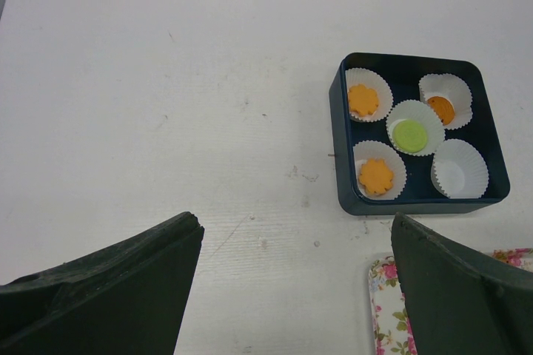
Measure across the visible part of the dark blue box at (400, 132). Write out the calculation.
Real size ~ 19.5 cm
Endpoints: (333, 134), (496, 131)
Size in the image = sqrt((496 - 333)**2 + (134 - 131)**2) = 163 px
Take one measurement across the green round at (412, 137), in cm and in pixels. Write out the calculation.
Real size ~ 4.4 cm
Endpoints: (397, 124), (423, 147)
Size in the image = sqrt((423 - 397)**2 + (147 - 124)**2) = 35 px
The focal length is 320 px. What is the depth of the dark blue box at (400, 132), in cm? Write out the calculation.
Distance = focal length * real size / size in the image = 320 * 19.5 / 163 = 38.3 cm
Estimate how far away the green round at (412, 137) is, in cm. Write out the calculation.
Distance = focal length * real size / size in the image = 320 * 4.4 / 35 = 40.2 cm
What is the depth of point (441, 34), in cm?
48.8
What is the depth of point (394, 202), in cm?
33.1
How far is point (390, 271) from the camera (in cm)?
35.8
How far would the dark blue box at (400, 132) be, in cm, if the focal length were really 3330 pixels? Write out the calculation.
Distance = focal length * real size / size in the image = 3330 * 19.5 / 163 = 398.4 cm
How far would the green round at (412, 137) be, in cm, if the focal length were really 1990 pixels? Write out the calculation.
Distance = focal length * real size / size in the image = 1990 * 4.4 / 35 = 250.2 cm
